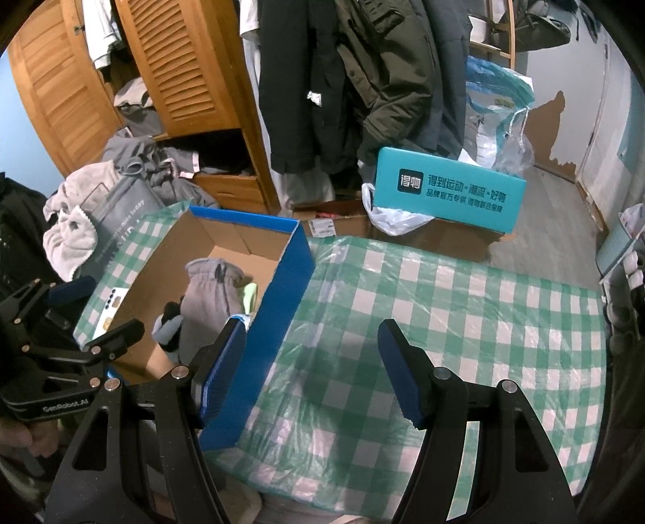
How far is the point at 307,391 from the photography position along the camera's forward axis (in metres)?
0.285

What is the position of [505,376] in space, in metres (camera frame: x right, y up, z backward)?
(0.285, -0.171, -0.253)

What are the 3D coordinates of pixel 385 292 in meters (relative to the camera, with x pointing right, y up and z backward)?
(0.109, -0.048, -0.359)

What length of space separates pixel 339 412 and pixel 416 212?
0.422 meters

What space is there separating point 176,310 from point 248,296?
0.376 ft

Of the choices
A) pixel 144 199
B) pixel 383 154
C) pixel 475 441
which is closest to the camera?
pixel 475 441

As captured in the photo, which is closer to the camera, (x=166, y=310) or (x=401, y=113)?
(x=166, y=310)

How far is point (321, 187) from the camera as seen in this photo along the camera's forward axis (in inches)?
33.98

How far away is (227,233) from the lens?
41.2 cm

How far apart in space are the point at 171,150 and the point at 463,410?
1198 mm

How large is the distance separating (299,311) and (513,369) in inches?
13.76

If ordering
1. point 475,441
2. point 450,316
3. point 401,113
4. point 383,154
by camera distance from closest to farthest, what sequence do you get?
1. point 475,441
2. point 450,316
3. point 401,113
4. point 383,154

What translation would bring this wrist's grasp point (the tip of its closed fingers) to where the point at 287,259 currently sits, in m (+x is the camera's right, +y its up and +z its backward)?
(-0.031, 0.038, -0.167)

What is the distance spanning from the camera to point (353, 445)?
0.795 feet

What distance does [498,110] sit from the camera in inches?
12.53

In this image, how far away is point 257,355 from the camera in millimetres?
268

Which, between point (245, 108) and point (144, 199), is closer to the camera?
point (144, 199)

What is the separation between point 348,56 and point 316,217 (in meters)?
0.551

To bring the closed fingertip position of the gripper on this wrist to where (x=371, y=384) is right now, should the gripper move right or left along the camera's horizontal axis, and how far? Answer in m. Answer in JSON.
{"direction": "right", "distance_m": 0.076}

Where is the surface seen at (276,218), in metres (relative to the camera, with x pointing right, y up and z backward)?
(-0.047, 0.055, -0.323)

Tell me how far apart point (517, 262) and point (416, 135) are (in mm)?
688

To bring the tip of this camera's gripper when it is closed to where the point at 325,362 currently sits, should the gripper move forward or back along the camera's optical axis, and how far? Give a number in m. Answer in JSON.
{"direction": "forward", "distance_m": 0.178}

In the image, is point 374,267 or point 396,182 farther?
point 396,182

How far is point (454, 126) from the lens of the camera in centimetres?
38.4

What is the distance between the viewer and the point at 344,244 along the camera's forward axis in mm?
407

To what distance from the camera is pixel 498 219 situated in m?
0.435

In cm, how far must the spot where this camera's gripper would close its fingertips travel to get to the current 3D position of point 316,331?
21.0
